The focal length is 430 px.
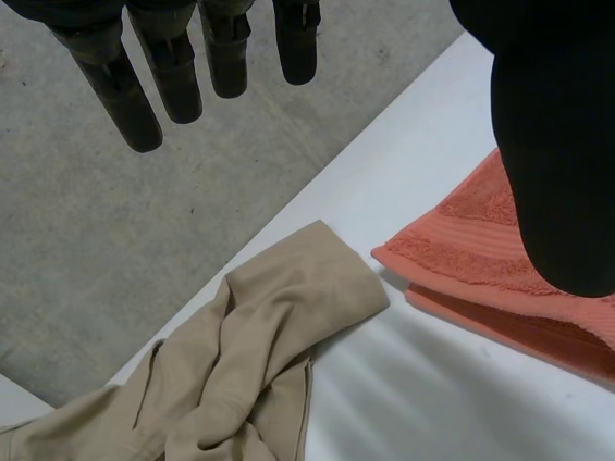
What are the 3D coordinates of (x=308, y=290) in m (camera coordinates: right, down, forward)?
(0.001, 0.048, 0.339)

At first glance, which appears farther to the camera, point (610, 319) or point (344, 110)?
point (344, 110)

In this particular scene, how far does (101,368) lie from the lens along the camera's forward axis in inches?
26.09

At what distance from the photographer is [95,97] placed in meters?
0.609

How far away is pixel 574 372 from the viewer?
19.1 centimetres

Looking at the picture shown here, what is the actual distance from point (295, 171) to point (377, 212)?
30.4cm

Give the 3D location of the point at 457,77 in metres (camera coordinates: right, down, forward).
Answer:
(0.213, -0.217, 0.610)

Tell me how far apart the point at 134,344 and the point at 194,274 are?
0.475 ft

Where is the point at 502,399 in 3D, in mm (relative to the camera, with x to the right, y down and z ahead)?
(95, 83, 204)

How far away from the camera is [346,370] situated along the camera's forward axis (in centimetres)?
29.2

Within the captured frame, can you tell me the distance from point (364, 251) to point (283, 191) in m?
0.343

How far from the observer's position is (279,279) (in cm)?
42.1

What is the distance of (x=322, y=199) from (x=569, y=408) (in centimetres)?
45.4

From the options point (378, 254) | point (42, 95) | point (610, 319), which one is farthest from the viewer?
point (42, 95)

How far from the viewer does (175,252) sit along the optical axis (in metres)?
0.677

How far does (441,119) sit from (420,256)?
28.1cm

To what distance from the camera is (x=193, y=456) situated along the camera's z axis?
0.257 meters

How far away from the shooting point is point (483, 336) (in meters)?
0.239

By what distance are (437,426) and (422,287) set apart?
0.108 meters

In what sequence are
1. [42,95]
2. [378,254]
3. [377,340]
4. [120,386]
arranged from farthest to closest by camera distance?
[42,95], [120,386], [378,254], [377,340]

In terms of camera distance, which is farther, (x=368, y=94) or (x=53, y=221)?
(x=368, y=94)

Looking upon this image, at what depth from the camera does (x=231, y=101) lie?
2.207 ft

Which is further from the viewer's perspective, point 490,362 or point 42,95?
point 42,95
